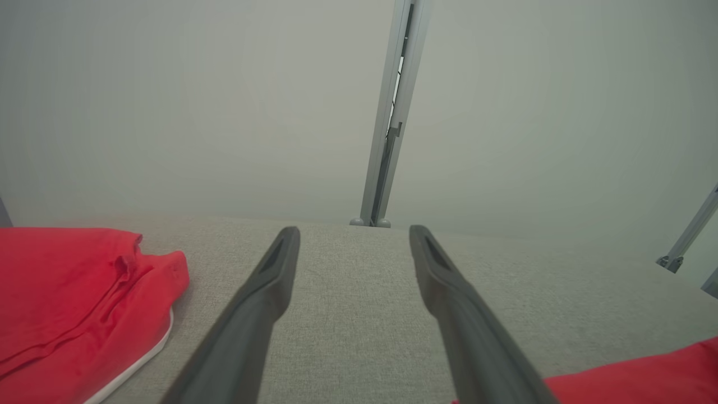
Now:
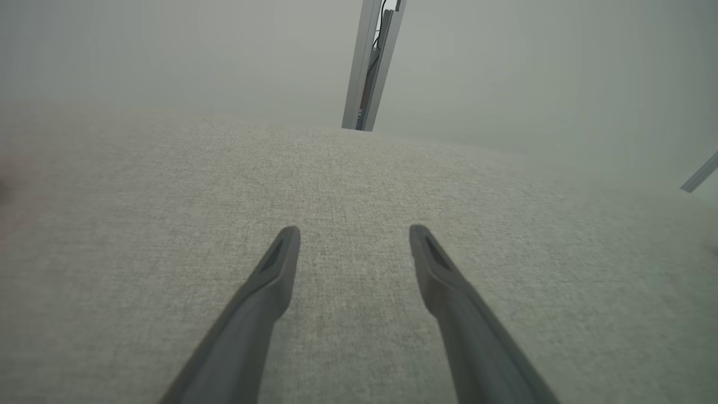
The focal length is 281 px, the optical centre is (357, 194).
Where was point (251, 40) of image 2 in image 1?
[294, 159]
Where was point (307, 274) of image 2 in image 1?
[348, 325]
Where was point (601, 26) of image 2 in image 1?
[559, 130]
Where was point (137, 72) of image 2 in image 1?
[211, 182]
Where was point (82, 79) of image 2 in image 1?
[170, 188]
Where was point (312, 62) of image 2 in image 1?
[337, 170]
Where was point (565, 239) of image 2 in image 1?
[505, 305]
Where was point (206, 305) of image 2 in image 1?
[304, 338]
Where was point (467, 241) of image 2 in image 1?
hidden
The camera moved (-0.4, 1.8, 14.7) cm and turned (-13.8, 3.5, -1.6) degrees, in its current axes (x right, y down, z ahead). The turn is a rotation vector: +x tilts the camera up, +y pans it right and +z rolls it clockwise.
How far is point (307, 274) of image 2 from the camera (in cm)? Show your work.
Same point in image 1: (348, 325)
Lens distortion: small
Without the rotation = (348, 325) rotated by (13.8, -3.5, 1.6) degrees = (330, 249)
Shift in y = 249 − 274 = -25 px
Pixels from centre = 249 − 194 = 55 px
Depth = (focal length × move down − pixels from centre × move ahead) ÷ shift = (281 × 1.8 − 55 × 14.7) ÷ (-25) = (505.8 − 808.5) ÷ (-25) = -302.7 ÷ (-25) = 12.1 cm
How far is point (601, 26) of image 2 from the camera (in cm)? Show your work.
Same point in image 1: (559, 130)
Lens distortion: too large to triangulate
Depth by eye ≈ 52.6 cm
